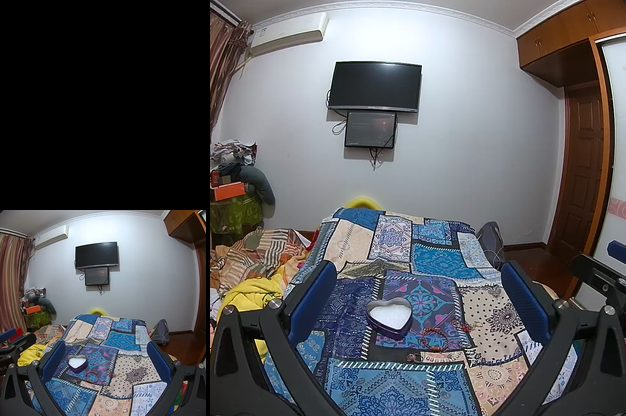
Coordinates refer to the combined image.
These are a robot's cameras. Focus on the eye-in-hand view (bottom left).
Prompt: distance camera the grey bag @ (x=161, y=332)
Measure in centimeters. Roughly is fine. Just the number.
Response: 136

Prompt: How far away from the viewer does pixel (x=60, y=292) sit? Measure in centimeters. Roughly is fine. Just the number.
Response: 173

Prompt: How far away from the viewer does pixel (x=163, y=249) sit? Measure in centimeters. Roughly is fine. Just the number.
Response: 124

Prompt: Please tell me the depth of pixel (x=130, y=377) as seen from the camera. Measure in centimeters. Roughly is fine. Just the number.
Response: 33

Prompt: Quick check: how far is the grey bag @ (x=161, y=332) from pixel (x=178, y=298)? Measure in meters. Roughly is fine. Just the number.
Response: 0.75

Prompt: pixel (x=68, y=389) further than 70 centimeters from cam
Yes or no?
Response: no

